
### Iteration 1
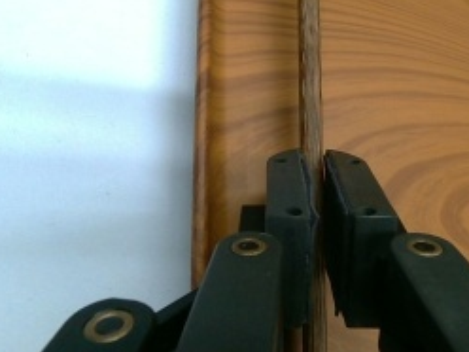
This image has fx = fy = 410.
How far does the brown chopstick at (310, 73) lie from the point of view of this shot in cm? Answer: From where the picture was taken, the brown chopstick at (310, 73) is about 11.2 cm away.
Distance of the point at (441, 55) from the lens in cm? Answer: The camera sees the point at (441, 55) at a depth of 15.0 cm.

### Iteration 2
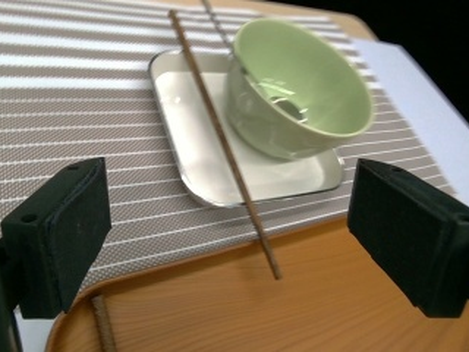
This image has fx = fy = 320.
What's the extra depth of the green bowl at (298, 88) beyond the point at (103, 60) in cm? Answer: The distance from the camera to the green bowl at (298, 88) exceeds that to the point at (103, 60) by 4.1 cm.
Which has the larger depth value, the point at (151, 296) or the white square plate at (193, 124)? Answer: Comparing how far the point at (151, 296) and the white square plate at (193, 124) are from the camera, the farther is the white square plate at (193, 124).
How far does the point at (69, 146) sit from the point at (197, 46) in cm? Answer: Between the point at (197, 46) and the point at (69, 146), the distance is 17.2 cm.
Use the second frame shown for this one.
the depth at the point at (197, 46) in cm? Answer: Measured from the camera, the point at (197, 46) is 31.7 cm away.
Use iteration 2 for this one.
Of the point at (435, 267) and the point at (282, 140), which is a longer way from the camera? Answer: When the point at (435, 267) and the point at (282, 140) are compared by camera distance, the farther is the point at (282, 140).

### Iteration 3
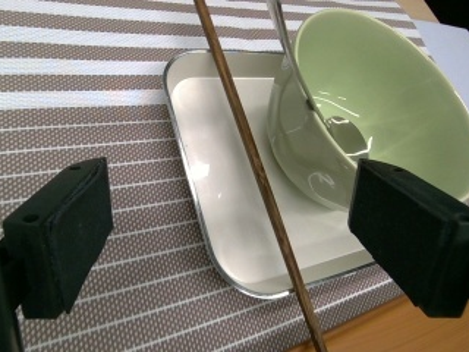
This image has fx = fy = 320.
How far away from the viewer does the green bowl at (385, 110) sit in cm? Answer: The green bowl at (385, 110) is at a depth of 22.3 cm.
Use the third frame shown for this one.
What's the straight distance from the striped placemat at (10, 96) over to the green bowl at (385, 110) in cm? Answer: A straight line from the striped placemat at (10, 96) to the green bowl at (385, 110) would be 22.8 cm long.
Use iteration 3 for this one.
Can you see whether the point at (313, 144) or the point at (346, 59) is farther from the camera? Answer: Between the point at (313, 144) and the point at (346, 59), the more distant from the lens is the point at (346, 59).

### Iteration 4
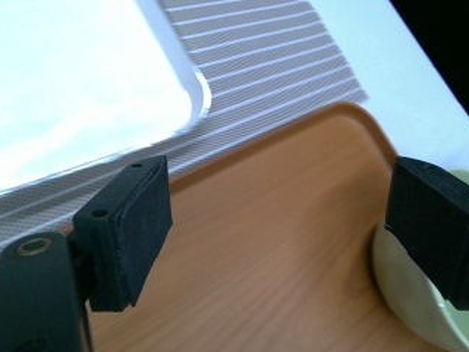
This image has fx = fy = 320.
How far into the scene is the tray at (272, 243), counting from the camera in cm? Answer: The z-distance from the camera to the tray at (272, 243) is 20.8 cm.

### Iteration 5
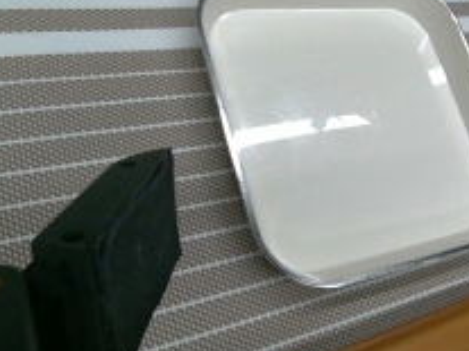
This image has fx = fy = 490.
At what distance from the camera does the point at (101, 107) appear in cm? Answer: The point at (101, 107) sits 21.4 cm from the camera.
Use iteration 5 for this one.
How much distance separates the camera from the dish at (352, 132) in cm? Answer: The dish at (352, 132) has a depth from the camera of 23.9 cm.

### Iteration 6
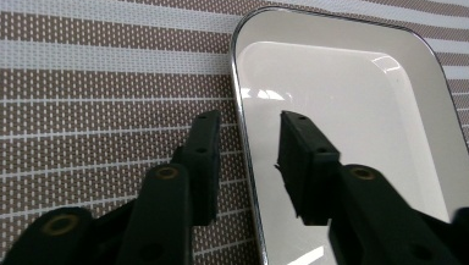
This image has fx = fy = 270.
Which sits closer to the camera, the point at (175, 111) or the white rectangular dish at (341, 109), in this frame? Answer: Between the point at (175, 111) and the white rectangular dish at (341, 109), the one that comes first in depth is the point at (175, 111).
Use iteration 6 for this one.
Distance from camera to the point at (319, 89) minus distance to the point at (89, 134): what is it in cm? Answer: The point at (319, 89) sits deeper in the scene than the point at (89, 134), by 4.9 cm.
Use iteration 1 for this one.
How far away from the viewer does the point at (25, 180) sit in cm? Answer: The point at (25, 180) is at a depth of 10.0 cm.
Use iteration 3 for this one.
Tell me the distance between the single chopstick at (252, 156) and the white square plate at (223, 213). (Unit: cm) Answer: The distance of the single chopstick at (252, 156) from the white square plate at (223, 213) is about 3.5 cm.
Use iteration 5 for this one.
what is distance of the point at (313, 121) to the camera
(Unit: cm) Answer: Seen from the camera, the point at (313, 121) lies at a depth of 23.5 cm.
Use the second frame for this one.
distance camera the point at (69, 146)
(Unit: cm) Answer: The picture puts the point at (69, 146) at a depth of 20.7 cm.
